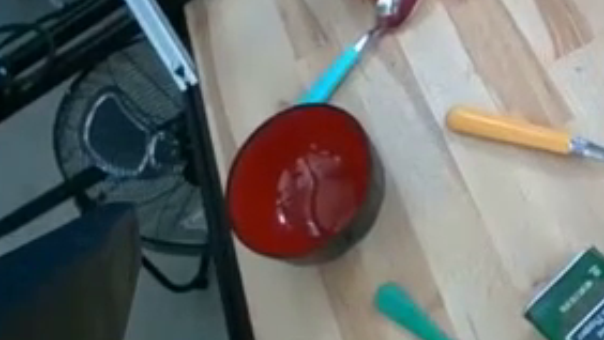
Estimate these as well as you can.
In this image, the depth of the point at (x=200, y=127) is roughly 64.0cm.
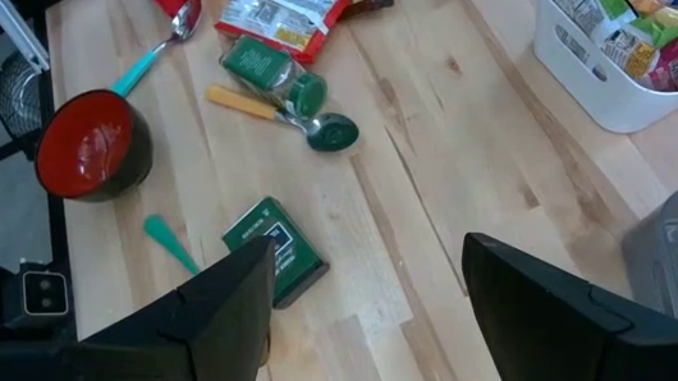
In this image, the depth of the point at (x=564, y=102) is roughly 36.0cm.
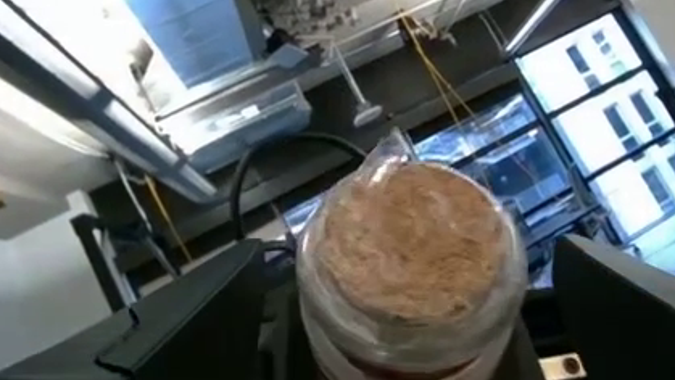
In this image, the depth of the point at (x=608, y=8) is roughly 500.4cm.
